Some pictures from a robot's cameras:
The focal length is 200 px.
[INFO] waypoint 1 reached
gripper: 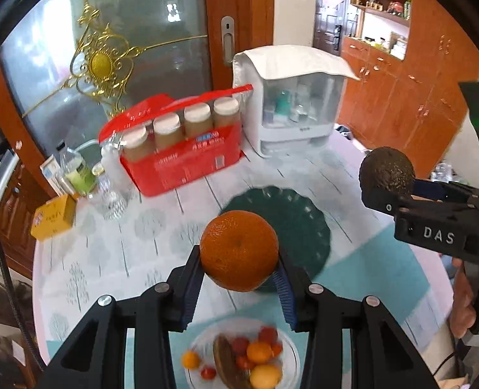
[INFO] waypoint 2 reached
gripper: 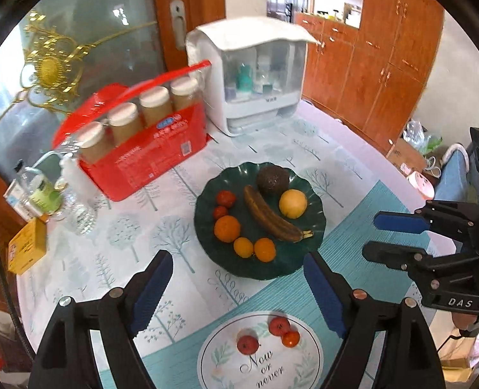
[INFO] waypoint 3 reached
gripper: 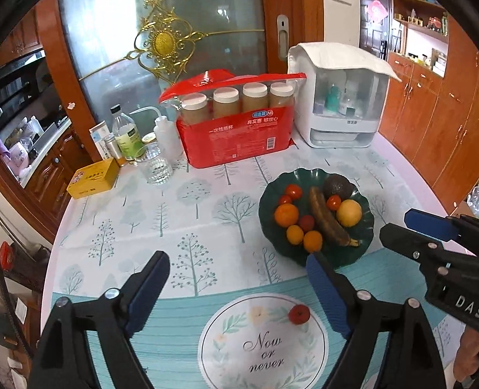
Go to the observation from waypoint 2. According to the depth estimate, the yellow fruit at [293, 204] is 336 mm from the camera.
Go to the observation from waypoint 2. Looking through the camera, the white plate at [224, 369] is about 215 mm away.
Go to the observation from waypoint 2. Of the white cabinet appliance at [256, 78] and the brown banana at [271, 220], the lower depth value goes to the brown banana.
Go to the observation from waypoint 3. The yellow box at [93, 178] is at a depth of 463 mm.
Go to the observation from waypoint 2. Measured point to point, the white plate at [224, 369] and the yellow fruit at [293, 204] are 304 mm apart.
